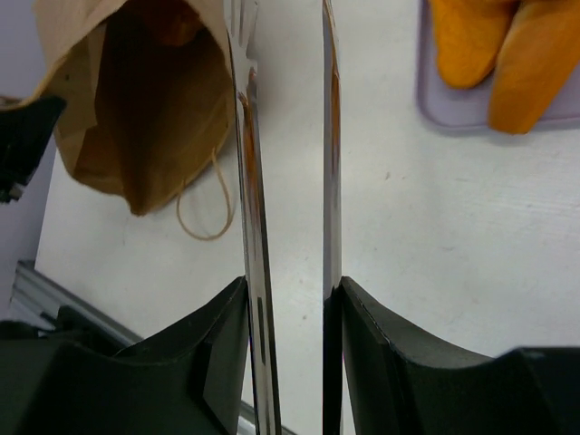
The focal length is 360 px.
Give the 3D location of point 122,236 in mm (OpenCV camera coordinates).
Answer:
(-263, 19, 534)

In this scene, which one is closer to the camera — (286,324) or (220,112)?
(286,324)

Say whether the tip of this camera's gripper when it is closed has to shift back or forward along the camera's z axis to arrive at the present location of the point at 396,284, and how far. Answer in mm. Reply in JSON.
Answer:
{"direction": "forward", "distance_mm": 165}

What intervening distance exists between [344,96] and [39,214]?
2.185 ft

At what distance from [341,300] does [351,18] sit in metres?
0.33

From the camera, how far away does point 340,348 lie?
12.9cm

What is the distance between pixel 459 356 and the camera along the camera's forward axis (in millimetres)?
67

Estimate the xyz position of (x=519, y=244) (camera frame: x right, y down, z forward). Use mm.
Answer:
(169, 16, 268)

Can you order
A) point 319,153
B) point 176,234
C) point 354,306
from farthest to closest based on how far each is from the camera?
point 176,234, point 319,153, point 354,306

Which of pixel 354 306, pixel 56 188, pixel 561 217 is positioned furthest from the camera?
pixel 56 188

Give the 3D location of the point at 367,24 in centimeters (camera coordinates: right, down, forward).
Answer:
(6.9, -19.4, 34.6)

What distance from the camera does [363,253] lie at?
1.092 ft

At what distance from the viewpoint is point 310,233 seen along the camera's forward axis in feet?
1.19

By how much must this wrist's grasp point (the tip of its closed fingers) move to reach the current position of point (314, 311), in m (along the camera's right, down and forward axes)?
(0.018, 0.070, 0.206)

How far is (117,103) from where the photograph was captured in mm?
472

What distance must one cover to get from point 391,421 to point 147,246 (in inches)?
19.29

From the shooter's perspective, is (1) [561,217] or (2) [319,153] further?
(2) [319,153]

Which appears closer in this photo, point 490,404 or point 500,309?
point 490,404

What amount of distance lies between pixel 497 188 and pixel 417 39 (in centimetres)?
15.3

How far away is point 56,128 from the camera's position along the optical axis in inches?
13.07

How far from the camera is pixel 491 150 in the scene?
28.2 centimetres

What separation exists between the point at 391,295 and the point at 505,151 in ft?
0.49

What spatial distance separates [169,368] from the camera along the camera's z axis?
0.05m

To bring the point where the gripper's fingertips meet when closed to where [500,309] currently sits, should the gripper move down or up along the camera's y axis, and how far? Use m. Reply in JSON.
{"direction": "down", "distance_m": 0.048}

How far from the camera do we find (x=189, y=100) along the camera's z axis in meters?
0.47

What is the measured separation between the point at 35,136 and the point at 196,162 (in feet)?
0.58

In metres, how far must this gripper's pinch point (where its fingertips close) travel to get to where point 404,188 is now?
0.20
